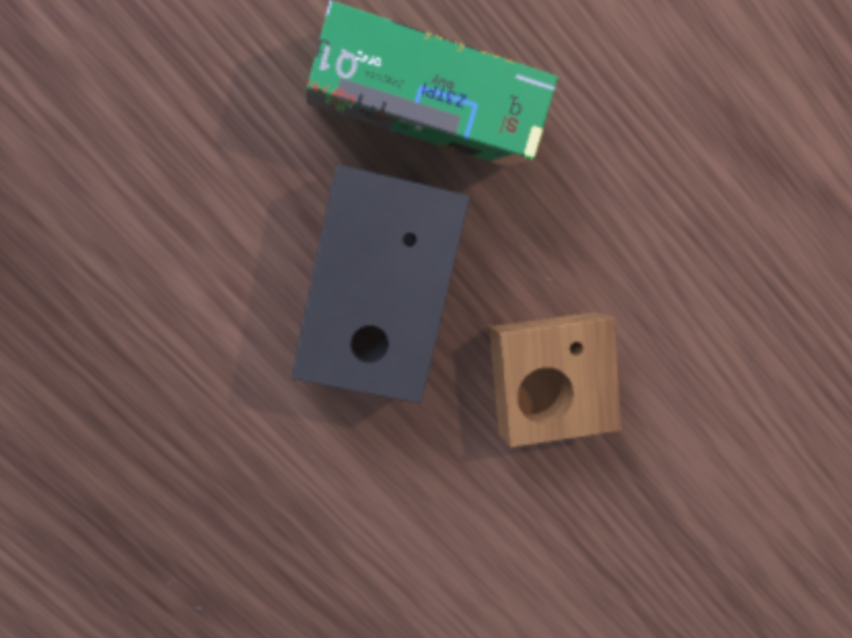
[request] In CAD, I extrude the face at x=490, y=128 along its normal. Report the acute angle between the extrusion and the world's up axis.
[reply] 0°
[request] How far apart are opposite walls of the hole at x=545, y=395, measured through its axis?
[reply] 31 mm
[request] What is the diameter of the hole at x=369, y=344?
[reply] 19 mm
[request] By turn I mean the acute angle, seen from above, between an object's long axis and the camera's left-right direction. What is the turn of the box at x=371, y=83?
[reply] 16°
